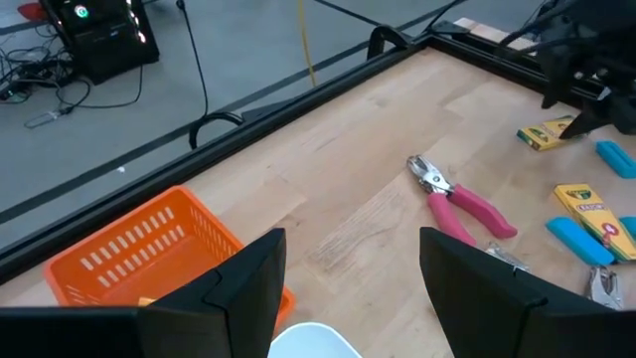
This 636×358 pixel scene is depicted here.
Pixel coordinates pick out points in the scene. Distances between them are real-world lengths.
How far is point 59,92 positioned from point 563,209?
249.3cm

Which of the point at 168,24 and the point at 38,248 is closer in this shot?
the point at 38,248

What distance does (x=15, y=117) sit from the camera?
5.745 feet

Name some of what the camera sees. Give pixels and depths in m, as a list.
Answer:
- orange basket [149,244]: 0.281 m

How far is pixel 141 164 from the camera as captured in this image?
5.085 feet

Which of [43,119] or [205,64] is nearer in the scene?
[43,119]

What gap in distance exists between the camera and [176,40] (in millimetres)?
2414

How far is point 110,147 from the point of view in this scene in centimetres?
162.4

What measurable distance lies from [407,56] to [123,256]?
1.708 feet

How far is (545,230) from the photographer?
13.09 inches

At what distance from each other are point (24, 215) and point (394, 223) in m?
1.663

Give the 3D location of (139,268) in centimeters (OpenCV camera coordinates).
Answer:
(-16.0, 7.6, 28.2)

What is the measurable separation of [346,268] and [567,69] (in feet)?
1.012

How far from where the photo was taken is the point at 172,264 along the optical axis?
29.0 cm

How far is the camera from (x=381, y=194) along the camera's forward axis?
358mm

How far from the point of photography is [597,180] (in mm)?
382

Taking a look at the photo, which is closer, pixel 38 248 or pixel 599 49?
pixel 38 248

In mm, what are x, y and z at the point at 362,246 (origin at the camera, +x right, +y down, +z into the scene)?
(40, 62, 313)
